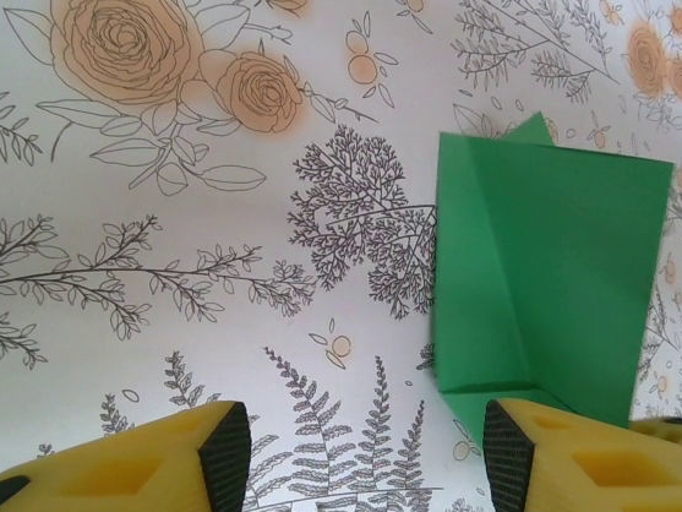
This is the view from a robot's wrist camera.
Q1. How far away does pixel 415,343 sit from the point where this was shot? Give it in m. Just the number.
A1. 0.185

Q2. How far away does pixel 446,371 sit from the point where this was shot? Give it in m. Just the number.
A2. 0.190

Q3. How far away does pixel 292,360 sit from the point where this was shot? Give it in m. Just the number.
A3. 0.160

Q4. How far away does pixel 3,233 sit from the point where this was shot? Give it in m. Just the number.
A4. 0.123

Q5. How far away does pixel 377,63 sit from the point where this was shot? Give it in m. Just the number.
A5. 0.181

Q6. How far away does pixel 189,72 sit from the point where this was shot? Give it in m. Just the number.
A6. 0.147

